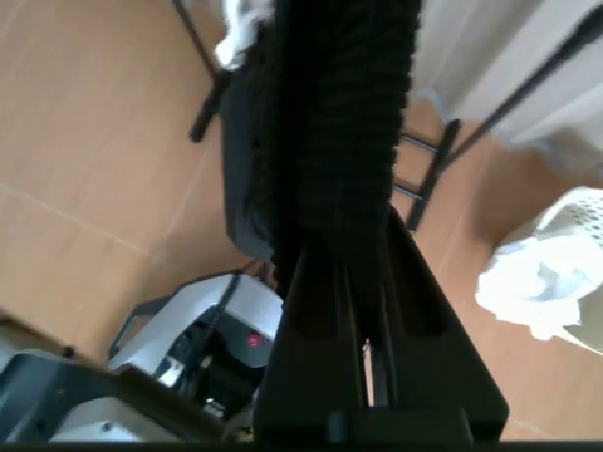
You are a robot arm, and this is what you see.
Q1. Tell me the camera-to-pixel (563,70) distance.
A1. I'd say 36.0 inches.

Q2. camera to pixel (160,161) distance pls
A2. I'd say 53.7 inches.

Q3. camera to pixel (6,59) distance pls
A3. Looks like 56.5 inches.

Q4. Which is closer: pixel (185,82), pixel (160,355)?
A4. Pixel (160,355) is closest.

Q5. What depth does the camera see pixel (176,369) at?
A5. Close to 42.0 inches.

